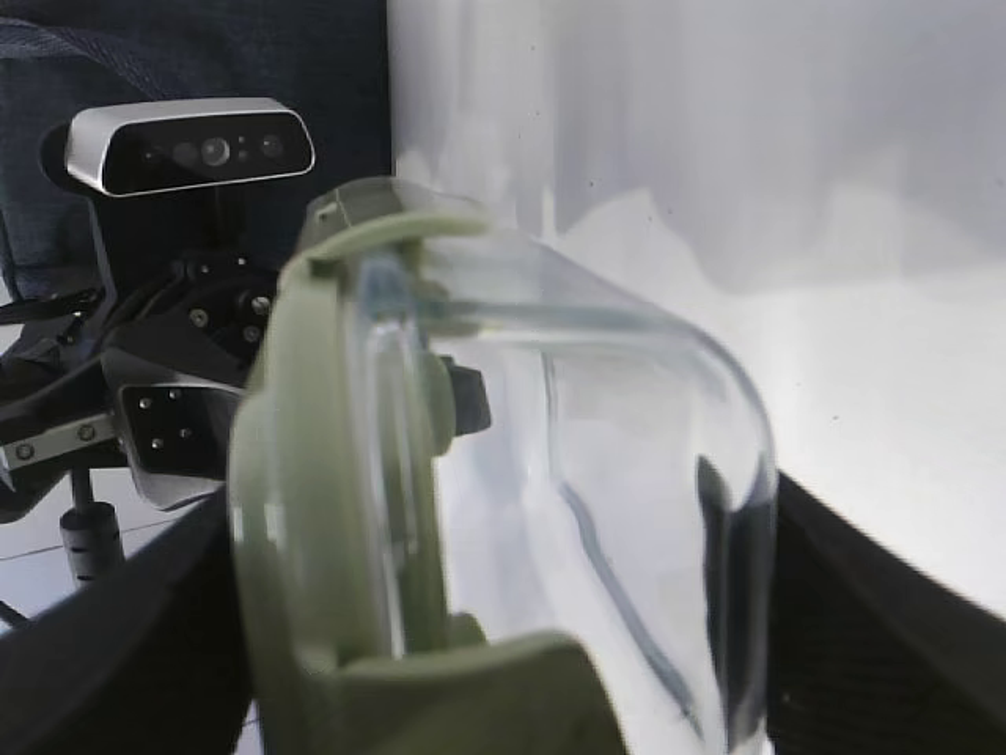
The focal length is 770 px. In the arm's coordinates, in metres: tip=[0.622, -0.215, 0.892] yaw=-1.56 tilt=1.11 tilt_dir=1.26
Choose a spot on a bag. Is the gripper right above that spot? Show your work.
Bag: pixel (74, 55)
Spot straight below the gripper: (942, 425)
Gap right in the image: about -0.323 m
Gap up in the image: about 0.125 m
Image right, in the arm's axes = (cos(yaw), sin(yaw)) = (cos(-1.56), sin(-1.56)) = (0.011, -1.000)
Image up, in the arm's axes = (-sin(yaw), cos(yaw)) = (1.000, 0.011)
Move = gap right * image right + gap up * image up = -0.323 * (0.011, -1.000) + 0.125 * (1.000, 0.011) = (0.121, 0.324) m
Target = tip + move = (0.622, -0.215) + (0.121, 0.324) = (0.743, 0.109) m
Length of the move = sqrt(0.121^2 + 0.324^2) = 0.346 m
Lined up (within 0.02 m)? 0.346 >= 0.02, so no
